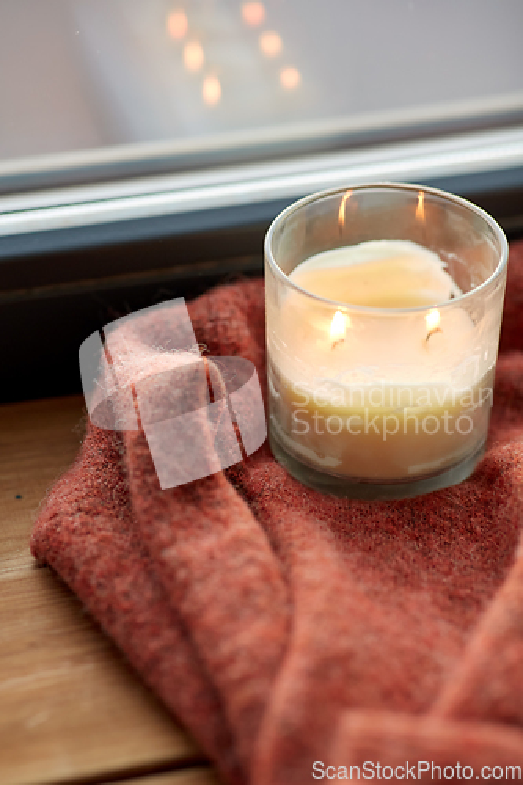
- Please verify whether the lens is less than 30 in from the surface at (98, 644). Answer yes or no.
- yes
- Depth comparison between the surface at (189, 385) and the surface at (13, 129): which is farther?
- It's the surface at (13, 129).
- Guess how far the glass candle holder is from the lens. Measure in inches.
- 14.8 in or so.
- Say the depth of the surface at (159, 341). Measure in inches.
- About 17.0 in.
